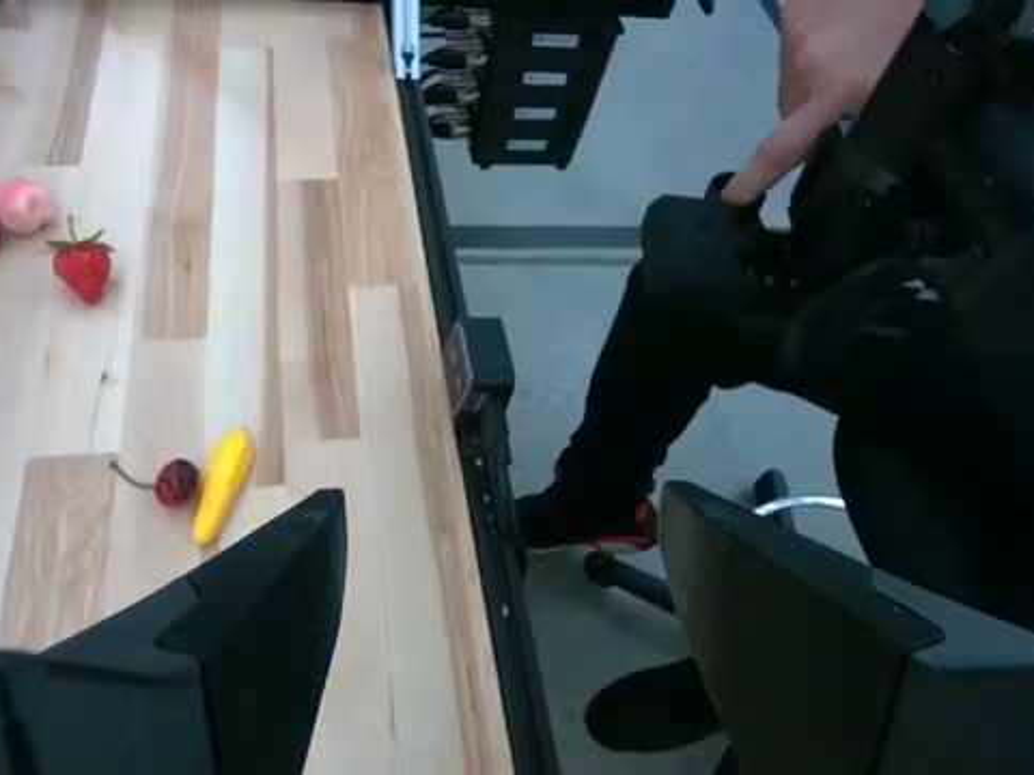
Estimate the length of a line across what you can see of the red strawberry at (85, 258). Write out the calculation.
Physical size ≈ 3.0 cm
Opposite edges: (63, 280), (100, 244)
Apparent size = sqrt((100 - 63)^2 + (280 - 244)^2) = 52 px
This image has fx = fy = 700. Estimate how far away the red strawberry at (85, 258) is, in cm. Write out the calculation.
Depth = focal length * physical size / apparent size = 700 * 3.0 / 52 = 40.4 cm
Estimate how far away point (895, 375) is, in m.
0.647
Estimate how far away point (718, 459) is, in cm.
141.7
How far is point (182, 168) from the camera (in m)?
0.492
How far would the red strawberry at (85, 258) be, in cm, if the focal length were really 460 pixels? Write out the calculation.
Depth = focal length * physical size / apparent size = 460 * 3.0 / 52 = 26.5 cm
